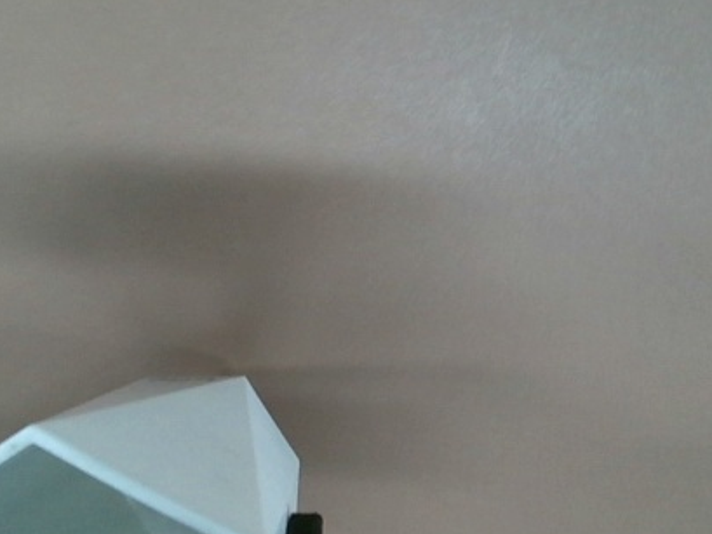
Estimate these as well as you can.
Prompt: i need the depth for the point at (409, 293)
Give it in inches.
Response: ~9 inches

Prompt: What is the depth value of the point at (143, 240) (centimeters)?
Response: ~23 centimeters

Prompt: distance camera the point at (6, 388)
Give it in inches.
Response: ~10 inches

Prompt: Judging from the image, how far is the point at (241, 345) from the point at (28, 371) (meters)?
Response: ~0.08 meters

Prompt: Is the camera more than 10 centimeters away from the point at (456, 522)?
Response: yes

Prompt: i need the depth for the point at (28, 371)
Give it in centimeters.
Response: ~24 centimeters

